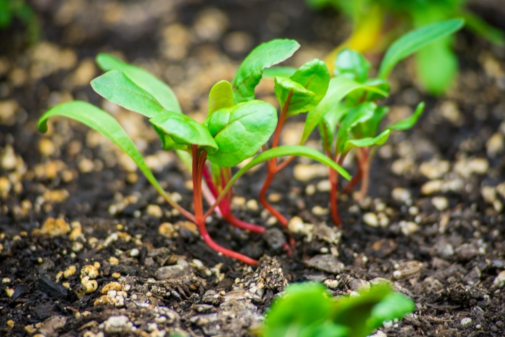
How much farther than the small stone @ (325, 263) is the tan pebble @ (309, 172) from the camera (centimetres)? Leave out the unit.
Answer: 3.4
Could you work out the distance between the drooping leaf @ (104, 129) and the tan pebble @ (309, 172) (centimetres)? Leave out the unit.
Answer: 6.2
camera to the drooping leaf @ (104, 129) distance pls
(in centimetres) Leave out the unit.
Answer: 13.9
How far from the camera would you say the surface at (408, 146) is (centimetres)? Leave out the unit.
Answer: 18.9
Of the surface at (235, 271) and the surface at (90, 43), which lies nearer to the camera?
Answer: surface at (235, 271)
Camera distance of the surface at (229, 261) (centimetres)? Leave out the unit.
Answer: 15.2
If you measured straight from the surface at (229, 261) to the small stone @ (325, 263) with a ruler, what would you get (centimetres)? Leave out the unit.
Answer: 2.1
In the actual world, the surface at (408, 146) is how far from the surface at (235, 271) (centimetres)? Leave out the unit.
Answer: 6.7
